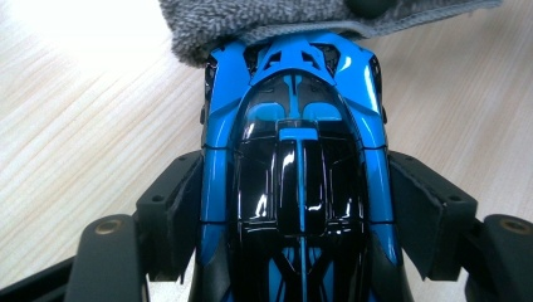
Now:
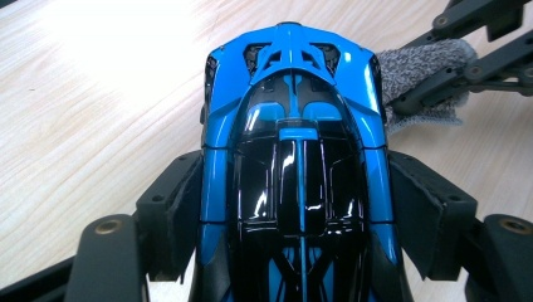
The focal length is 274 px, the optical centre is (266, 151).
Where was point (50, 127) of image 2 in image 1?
[7, 88]
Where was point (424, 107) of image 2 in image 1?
moved
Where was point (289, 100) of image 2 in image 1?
moved
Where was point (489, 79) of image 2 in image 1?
moved
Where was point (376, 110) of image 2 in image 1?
moved
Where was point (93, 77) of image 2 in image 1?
[53, 32]
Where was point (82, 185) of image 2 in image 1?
[47, 147]
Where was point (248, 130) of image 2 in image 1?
moved
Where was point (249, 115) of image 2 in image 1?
moved
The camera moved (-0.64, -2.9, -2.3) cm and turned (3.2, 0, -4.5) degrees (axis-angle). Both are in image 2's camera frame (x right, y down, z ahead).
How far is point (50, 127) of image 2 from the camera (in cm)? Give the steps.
In image 1: (7, 88)
Lens distortion: small
Without the rotation = (7, 88) rotated by (-3.2, 0, 4.5) degrees = (15, 84)
Disparity in y = 84 − 127 = -43 px
Pixels from centre = 84 − 151 = -67 px
Depth = (focal length × move down − pixels from centre × move ahead) / disparity = (274 × (-2.9) − (-67) × (-2.3)) / (-43) = (-794.6 − 154.1) / (-43) = -948.7 / (-43) = 22.1 cm
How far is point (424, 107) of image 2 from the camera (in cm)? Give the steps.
In image 1: it moved, so can't triangulate
Estimated depth ≈ 16.7 cm
